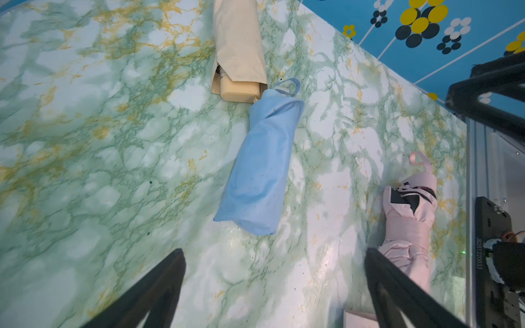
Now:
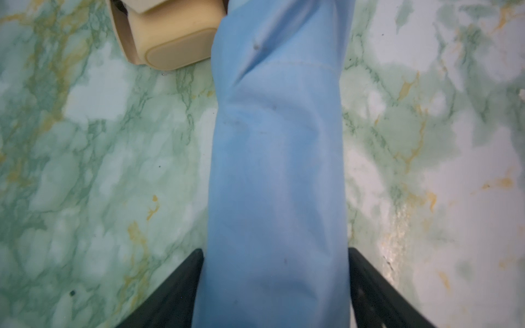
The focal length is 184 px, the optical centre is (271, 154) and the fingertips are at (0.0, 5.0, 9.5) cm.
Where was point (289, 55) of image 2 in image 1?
[283, 116]
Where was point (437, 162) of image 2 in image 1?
[324, 173]
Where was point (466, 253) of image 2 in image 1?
[327, 209]
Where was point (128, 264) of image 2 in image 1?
[184, 176]
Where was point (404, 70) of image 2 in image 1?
[319, 136]
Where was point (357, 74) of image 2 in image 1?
[302, 131]
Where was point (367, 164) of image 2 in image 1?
[299, 166]
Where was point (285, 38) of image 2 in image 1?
[282, 110]
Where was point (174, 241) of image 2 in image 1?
[210, 172]
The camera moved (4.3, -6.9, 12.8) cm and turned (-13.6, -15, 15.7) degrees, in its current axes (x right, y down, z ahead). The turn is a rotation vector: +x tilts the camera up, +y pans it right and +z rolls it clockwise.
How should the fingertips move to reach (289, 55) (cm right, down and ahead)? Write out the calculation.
Match in image 1: (283, 116)
Lens distortion: small, but non-square pixels can throw off triangulation
Depth ≈ 7.7 cm
Right of the camera ≈ 0.8 cm
Down from the camera ≈ -3.8 cm
Offset = (right, down, depth) - fingertips = (0.8, -3.8, 7.7) - (0.0, 5.0, 9.5) = (0.8, -8.8, -1.8) cm
Between the fingers? no
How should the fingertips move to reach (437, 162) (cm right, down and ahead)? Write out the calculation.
Match in image 1: (324, 173)
Lens distortion: small
With the camera's turn undone = (324, 173) rotated by (13.6, 15, -15.7) degrees = (380, 105)
Shift in x = 380 - 437 = -57 px
Pixels from centre = 380 - 271 = 109 px
Depth = (focal length * move right - pixels from centre * move ahead) / shift = (184 * 4.3 - 109 * 12.8) / (-57) = (791.2 - 1395.2) / (-57) = -604 / (-57) = 10.6 cm
Right of the camera = (x - centre x) * depth / focal length = (437 - 271) * 10.6 / 184 = 9.6 cm
Down from the camera = (y - centre y) * depth / focal length = (162 - 154) * 10.6 / 184 = 0.5 cm
Offset = (right, down, depth) - fingertips = (9.6, 0.5, 10.6) - (0.0, 5.0, 9.5) = (9.6, -4.5, 1.1) cm
Between the fingers? no
